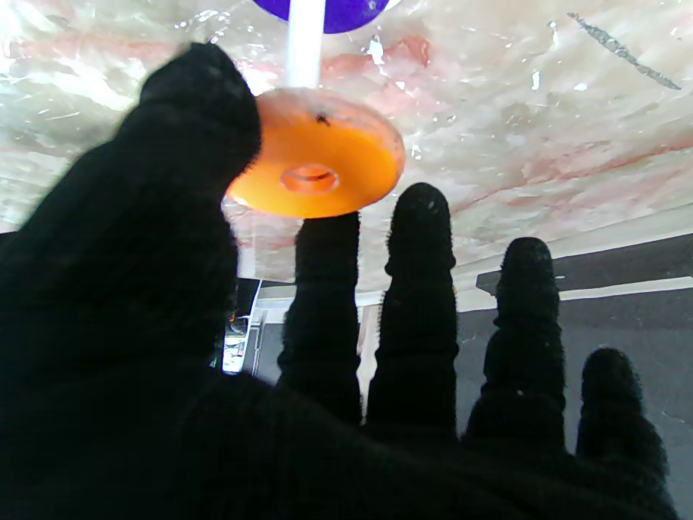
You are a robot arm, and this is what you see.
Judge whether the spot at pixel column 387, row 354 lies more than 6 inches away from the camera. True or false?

False

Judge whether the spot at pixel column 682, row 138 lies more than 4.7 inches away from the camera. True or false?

True

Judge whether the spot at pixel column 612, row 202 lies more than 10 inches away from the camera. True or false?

True

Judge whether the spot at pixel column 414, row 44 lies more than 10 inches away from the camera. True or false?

False

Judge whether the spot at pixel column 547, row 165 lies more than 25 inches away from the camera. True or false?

False

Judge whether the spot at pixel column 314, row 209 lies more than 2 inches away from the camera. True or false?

True

